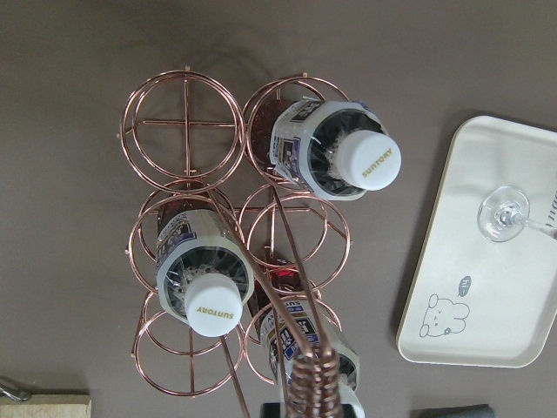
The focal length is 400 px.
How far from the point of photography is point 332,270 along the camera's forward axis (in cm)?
46.8

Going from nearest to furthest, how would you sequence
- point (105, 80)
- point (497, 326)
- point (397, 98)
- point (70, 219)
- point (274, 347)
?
point (274, 347), point (105, 80), point (70, 219), point (397, 98), point (497, 326)

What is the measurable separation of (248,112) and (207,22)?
89 millimetres

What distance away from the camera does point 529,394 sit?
0.582 metres

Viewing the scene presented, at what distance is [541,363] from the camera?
22.48 inches

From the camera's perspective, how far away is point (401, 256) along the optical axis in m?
0.480

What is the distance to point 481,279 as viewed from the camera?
512mm

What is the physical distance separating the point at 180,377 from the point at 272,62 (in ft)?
1.175

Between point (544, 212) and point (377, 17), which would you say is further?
point (544, 212)

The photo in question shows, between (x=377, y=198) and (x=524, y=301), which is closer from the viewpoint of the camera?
(x=377, y=198)

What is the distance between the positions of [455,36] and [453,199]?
17.9 centimetres

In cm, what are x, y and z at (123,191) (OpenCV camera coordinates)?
(-15.3, -2.0, 39.8)

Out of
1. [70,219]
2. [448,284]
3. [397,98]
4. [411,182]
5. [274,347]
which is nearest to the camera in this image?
[274,347]

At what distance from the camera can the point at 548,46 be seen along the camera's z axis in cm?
44.9

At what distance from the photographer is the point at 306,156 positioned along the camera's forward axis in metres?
0.260

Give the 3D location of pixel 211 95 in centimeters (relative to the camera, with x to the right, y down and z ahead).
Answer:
(-6.5, -11.2, 39.2)

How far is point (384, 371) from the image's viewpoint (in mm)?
519

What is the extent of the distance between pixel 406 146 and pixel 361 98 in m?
0.075

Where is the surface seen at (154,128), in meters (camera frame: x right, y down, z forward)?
(-0.120, -0.080, 0.389)

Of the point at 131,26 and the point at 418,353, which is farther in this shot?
the point at 418,353

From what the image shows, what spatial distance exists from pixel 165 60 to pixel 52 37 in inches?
3.81

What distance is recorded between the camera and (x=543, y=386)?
1.913ft

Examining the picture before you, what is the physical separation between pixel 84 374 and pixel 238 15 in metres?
0.405
